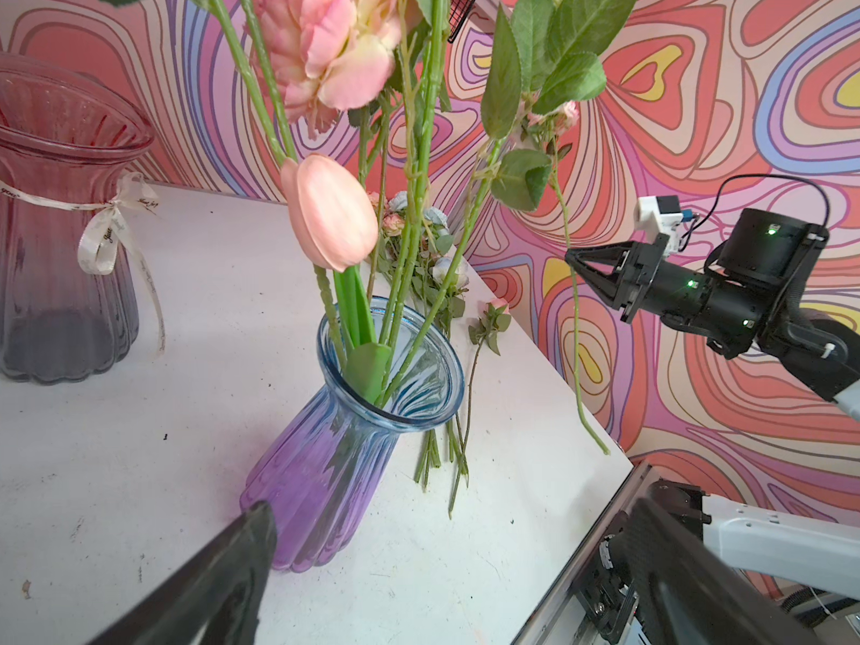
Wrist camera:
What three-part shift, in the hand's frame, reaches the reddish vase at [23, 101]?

Should be 28.0 cm to the left, 10.0 cm up and 21.5 cm forward.

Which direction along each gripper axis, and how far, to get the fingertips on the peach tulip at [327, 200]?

You'd move 4.8 cm to the left, 6.2 cm up and 8.8 cm forward.

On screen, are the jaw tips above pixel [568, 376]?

No.

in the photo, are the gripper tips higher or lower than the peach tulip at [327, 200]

In the photo, the gripper tips appear lower than the peach tulip at [327, 200].

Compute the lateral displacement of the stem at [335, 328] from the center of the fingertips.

6.2 cm to the left, more or less.

